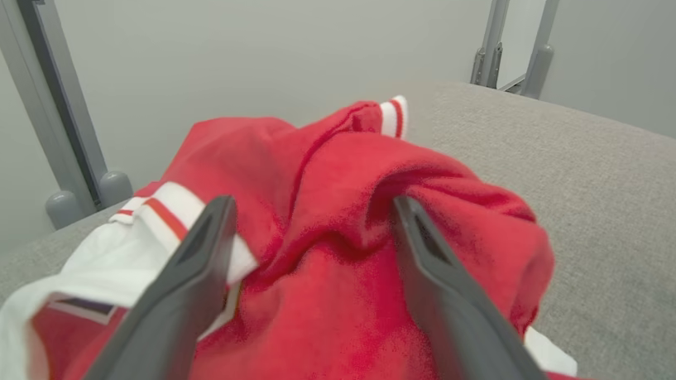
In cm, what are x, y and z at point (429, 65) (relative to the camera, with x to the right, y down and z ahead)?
(21.9, -29.7, 96.9)

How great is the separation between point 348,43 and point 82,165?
0.49 m

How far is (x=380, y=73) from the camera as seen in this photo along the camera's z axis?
856 mm

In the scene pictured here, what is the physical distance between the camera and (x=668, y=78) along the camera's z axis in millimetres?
762

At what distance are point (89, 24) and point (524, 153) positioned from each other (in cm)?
48.8

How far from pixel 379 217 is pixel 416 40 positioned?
87.1 centimetres

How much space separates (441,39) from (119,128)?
73.7cm

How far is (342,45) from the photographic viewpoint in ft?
2.45

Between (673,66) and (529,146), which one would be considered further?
(673,66)

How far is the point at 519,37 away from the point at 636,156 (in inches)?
33.63

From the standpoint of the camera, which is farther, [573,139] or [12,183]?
[12,183]

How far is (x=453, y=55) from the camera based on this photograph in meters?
1.03

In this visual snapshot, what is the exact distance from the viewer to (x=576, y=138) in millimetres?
391

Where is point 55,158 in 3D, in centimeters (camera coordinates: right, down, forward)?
(-35.4, -3.9, 48.9)

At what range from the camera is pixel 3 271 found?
0.23 m

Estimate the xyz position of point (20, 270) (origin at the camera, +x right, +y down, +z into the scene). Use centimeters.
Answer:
(-18.4, 4.7, 22.6)

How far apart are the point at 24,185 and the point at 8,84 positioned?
0.12 metres

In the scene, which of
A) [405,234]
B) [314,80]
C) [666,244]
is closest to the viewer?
[405,234]

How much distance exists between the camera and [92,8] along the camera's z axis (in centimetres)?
44.5

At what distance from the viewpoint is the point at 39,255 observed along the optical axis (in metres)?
0.24

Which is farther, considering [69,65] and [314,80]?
[314,80]

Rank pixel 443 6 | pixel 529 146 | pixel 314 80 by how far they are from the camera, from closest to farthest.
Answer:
pixel 529 146, pixel 314 80, pixel 443 6

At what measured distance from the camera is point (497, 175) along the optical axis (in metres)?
0.33
